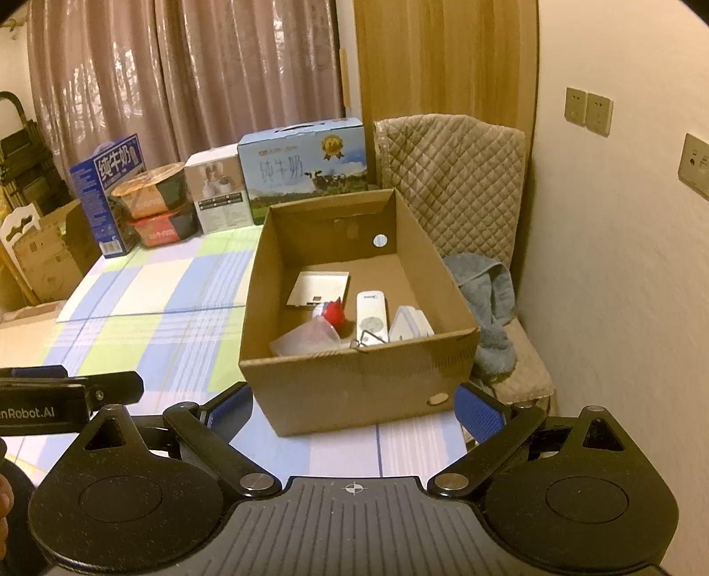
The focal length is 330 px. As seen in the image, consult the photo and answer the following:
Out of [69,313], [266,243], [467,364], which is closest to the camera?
[467,364]

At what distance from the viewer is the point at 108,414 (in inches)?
2.66

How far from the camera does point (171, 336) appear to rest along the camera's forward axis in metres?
0.494

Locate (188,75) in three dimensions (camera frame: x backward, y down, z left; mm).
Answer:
(-1186, -1133, 802)

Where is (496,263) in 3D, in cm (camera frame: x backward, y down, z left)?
(-85.9, -11.9, -39.8)

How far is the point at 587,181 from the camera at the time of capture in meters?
0.606

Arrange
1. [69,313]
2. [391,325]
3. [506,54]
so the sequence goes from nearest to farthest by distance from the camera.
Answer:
[391,325], [69,313], [506,54]

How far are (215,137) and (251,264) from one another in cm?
122.8

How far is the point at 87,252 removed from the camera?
1.133 metres

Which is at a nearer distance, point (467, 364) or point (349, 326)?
point (467, 364)

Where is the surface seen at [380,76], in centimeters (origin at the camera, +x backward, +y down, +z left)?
(-67.4, -56.4, -6.8)

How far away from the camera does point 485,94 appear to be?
70.2 centimetres

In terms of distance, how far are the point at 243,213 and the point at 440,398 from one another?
1.999 ft

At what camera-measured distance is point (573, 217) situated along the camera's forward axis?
0.695m

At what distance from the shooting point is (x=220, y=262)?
0.645 m

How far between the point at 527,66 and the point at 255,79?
48.07 inches

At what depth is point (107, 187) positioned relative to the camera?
0.614 metres

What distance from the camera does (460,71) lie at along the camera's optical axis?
0.662 metres

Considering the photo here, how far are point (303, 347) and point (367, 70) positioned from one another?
68.6cm

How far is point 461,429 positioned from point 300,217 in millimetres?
401

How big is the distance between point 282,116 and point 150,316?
127.8cm

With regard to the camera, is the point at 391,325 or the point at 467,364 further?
the point at 391,325

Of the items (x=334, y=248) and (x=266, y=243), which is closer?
(x=266, y=243)
